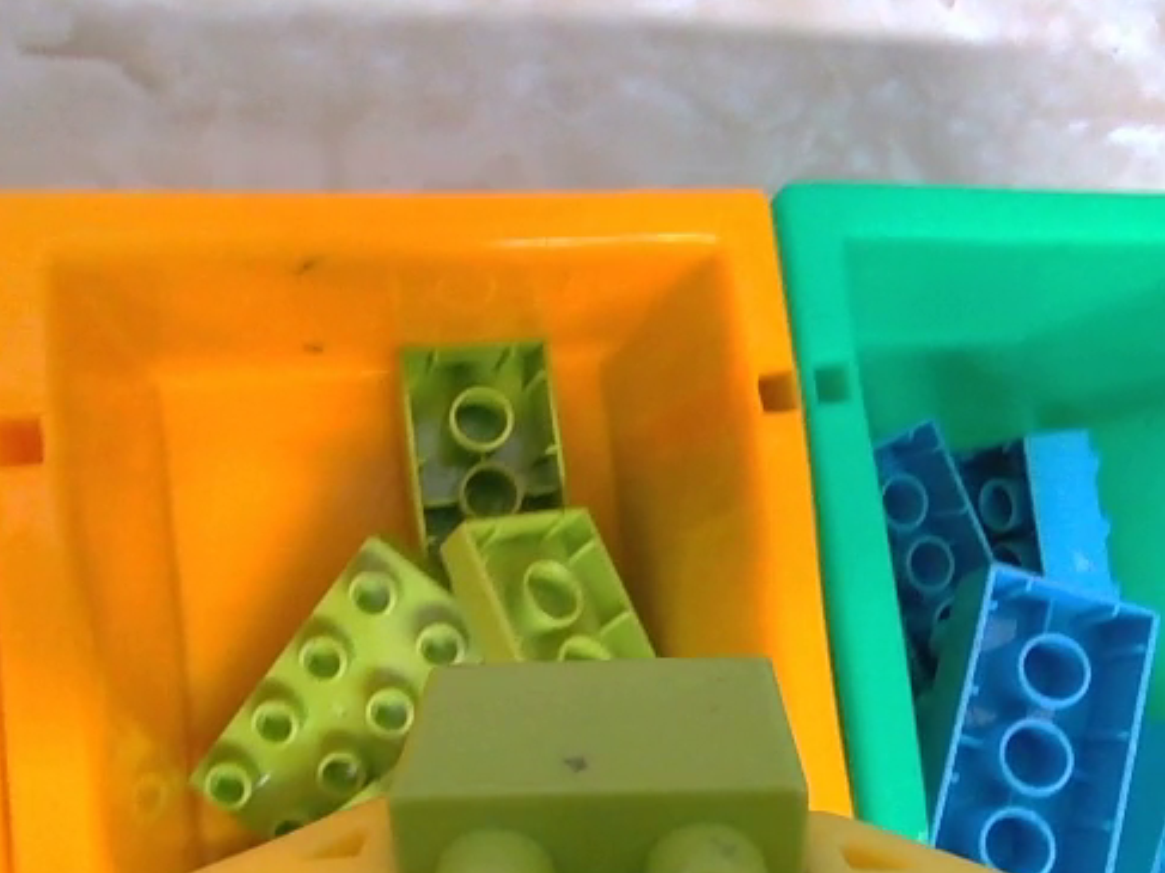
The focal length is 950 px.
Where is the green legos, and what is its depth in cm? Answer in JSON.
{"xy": [333, 685], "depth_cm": 18.1}
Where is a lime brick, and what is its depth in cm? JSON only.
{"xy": [596, 768], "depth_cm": 7.3}
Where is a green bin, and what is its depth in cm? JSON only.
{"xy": [1051, 290], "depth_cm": 20.0}
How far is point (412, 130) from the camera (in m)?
0.222
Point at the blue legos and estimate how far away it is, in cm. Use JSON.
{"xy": [1039, 709], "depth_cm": 17.1}
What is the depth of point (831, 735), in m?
0.152
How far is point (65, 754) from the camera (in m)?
0.123
